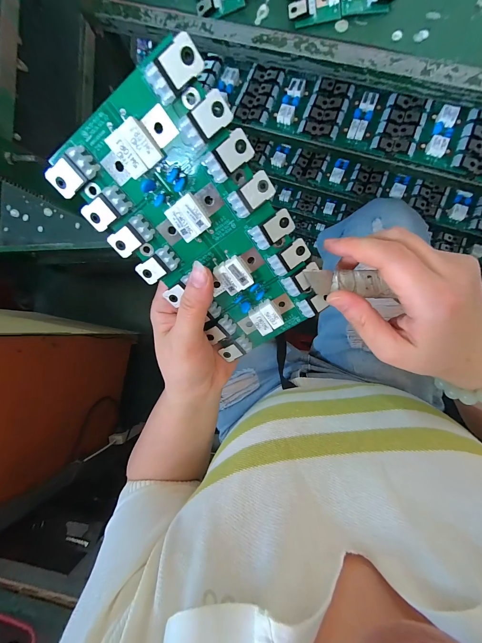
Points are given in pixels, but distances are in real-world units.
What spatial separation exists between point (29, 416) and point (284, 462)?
0.667 meters

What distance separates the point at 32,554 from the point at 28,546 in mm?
19

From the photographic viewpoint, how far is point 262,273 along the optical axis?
7.74 inches

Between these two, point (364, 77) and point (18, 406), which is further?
point (18, 406)

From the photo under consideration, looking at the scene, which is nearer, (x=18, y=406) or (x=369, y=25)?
(x=369, y=25)

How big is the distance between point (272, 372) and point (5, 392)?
561 mm

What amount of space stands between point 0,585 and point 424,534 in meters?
0.621

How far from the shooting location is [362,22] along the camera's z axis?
275 millimetres

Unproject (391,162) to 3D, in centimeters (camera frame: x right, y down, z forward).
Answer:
(20.7, -22.0, 37.2)

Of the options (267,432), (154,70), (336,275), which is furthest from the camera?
(267,432)

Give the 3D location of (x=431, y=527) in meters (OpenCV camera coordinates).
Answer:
(0.116, 0.126, 0.164)

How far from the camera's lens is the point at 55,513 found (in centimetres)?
64.7

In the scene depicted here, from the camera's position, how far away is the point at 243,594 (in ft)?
0.514

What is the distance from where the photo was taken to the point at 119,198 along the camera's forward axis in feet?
0.530

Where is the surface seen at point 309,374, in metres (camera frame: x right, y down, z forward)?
(0.119, 0.092, 0.468)

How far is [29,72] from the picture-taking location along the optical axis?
1.332 feet

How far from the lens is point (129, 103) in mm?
141

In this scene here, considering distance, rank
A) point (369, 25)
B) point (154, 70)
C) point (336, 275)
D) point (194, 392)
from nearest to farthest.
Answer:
point (154, 70) < point (336, 275) < point (194, 392) < point (369, 25)

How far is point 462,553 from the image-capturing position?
0.152 meters

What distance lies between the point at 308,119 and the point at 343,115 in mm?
48

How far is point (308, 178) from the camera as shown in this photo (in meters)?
0.502

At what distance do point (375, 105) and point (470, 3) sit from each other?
116mm
